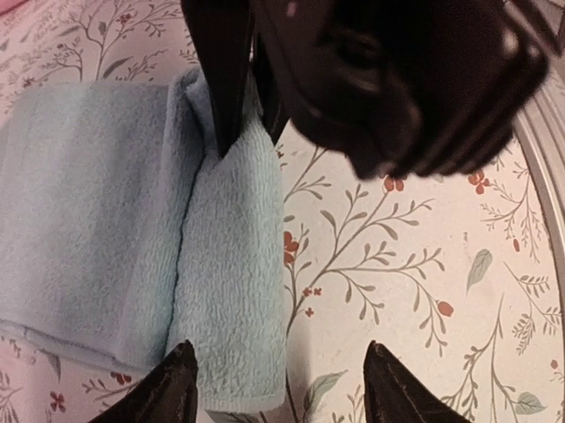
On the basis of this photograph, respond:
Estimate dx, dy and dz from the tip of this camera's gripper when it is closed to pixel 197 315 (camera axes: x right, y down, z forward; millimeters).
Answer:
(-33, -9, 15)

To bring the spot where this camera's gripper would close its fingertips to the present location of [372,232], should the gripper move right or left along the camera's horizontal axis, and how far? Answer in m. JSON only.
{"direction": "right", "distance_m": 0.047}

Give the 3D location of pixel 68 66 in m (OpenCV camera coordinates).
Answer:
(-0.179, -0.119, 0.192)

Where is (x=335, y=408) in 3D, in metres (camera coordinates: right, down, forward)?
(0.026, 0.094, 0.117)

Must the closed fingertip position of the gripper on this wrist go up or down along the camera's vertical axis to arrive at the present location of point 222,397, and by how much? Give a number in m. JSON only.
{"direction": "down", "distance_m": 0.020}

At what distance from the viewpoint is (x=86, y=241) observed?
140mm

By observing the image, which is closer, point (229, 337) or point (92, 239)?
point (229, 337)

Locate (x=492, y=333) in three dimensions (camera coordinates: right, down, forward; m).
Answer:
(0.119, 0.071, 0.129)

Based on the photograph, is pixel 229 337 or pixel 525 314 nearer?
pixel 229 337

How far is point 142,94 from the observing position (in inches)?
6.81

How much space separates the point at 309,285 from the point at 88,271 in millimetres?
115

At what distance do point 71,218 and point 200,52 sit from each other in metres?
0.123

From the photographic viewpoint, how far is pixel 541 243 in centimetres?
14.9

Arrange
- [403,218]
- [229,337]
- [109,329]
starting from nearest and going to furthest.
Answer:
1. [229,337]
2. [109,329]
3. [403,218]

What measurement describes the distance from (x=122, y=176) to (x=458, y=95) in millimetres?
165

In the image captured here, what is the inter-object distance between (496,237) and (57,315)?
256 millimetres

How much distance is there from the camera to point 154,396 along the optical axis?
2.38 inches

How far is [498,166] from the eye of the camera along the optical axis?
0.168 m

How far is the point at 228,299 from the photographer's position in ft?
0.355

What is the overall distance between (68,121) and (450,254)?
0.255 meters

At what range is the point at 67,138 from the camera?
6.36 inches

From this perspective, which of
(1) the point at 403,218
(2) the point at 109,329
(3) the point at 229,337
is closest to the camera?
(3) the point at 229,337

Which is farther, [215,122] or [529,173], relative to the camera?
[529,173]

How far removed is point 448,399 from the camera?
117 mm

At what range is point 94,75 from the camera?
186 millimetres

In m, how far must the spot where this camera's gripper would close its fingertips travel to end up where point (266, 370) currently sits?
0.013

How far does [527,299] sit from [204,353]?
0.184 m
